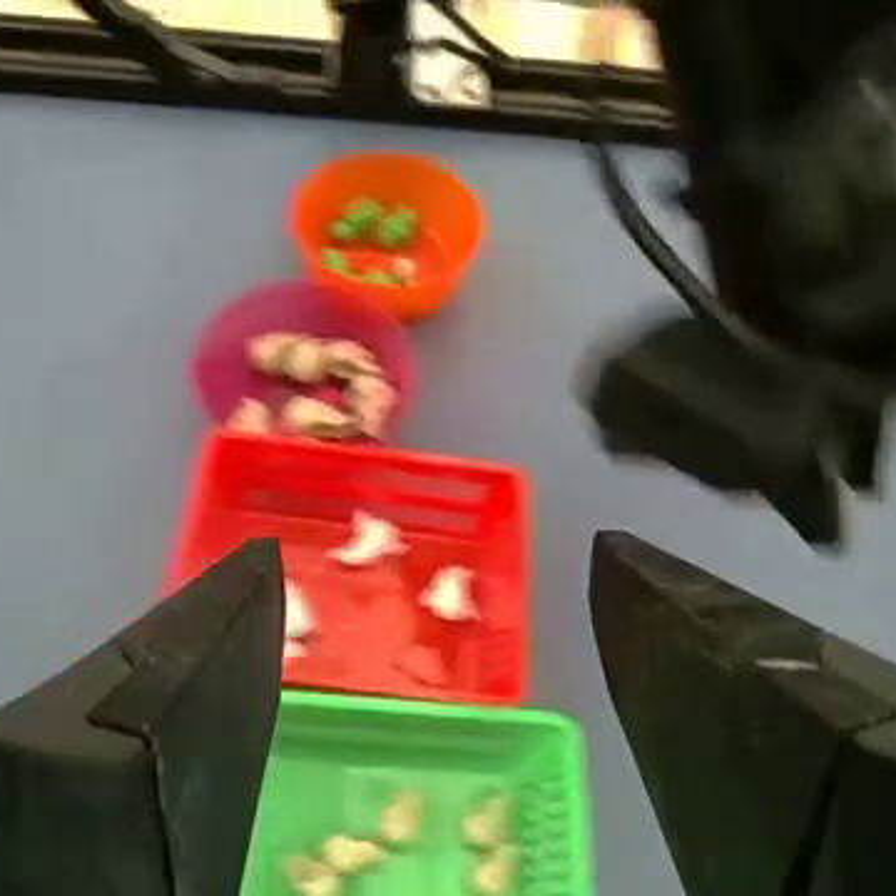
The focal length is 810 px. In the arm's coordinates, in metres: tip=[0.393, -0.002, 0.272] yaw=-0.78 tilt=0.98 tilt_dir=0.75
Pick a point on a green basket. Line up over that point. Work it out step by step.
Green basket: pixel (364, 747)
Going straight down, the gripper lands at: (347, 870)
Error right in the image ≈ 0.007 m
Error up in the image ≈ 0.047 m
Image right, in the arm's axes = (cos(yaw), sin(yaw)) = (cos(-0.78), sin(-0.78)) = (0.711, -0.703)
Image up, in the arm's axes = (-sin(yaw), cos(yaw)) = (0.703, 0.711)
Move = error right × image right + error up × image up = 0.007 × (0.711, -0.703) + 0.047 × (0.703, 0.711) = (0.038, 0.028) m
Target = tip + move = (0.393, -0.002) + (0.038, 0.028) = (0.431, 0.026) m
Length of the move = √(0.038² + 0.028²) = 0.047 m
Lined up already (within 0.02 m)? 0.047 ≥ 0.02, so no
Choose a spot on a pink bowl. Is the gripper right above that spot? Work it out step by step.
Pink bowl: pixel (307, 309)
Going straight down, the gripper lands at: (347, 870)
Error right in the image ≈ -0.027 m
Error up in the image ≈ 0.282 m
Image right, in the arm's axes = (cos(yaw), sin(yaw)) = (cos(-0.78), sin(-0.78)) = (0.711, -0.703)
Image up, in the arm's axes = (-sin(yaw), cos(yaw)) = (0.703, 0.711)
Move = error right × image right + error up × image up = -0.027 × (0.711, -0.703) + 0.282 × (0.703, 0.711) = (0.179, 0.219) m
Target = tip + move = (0.393, -0.002) + (0.179, 0.219) = (0.572, 0.217) m
Length of the move = √(0.179² + 0.219²) = 0.283 m
Lined up (within 0.02 m)? 0.283 ≥ 0.02, so no
